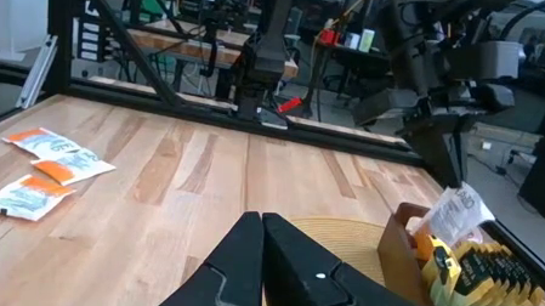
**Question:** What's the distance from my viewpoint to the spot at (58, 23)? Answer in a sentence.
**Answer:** The depth of the spot at (58, 23) is 62.3 centimeters.

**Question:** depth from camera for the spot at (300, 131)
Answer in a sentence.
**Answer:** From the lens, the spot at (300, 131) is about 74.0 centimeters away.

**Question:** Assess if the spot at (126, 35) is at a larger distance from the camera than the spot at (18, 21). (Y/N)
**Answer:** N

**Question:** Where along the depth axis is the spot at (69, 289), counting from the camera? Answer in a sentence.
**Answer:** The z-distance from the camera to the spot at (69, 289) is 28.7 centimeters.

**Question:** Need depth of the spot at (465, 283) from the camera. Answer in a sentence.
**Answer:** From where the picture was taken, the spot at (465, 283) is about 31.7 centimeters away.

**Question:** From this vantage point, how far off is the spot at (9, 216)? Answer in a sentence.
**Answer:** The depth of the spot at (9, 216) is 34.6 centimeters.

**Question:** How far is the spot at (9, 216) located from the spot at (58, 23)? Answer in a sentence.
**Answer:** The actual distance between the spot at (9, 216) and the spot at (58, 23) is close to 40.5 centimeters.

